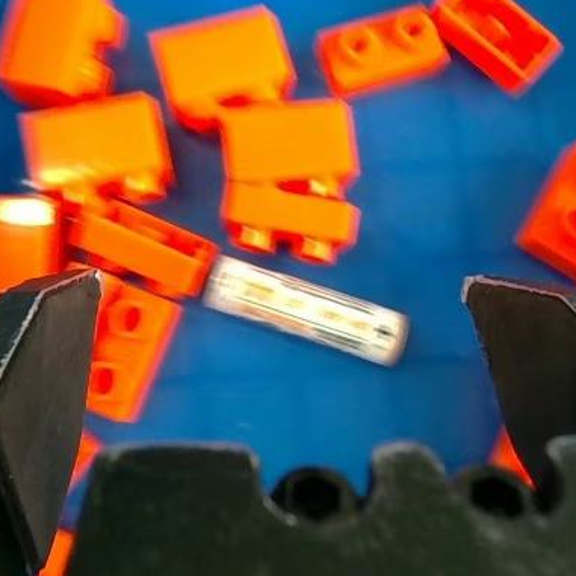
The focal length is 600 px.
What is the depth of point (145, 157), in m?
0.139
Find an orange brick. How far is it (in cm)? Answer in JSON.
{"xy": [226, 59], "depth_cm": 14.4}
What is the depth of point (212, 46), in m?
0.145
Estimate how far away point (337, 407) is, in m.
0.146
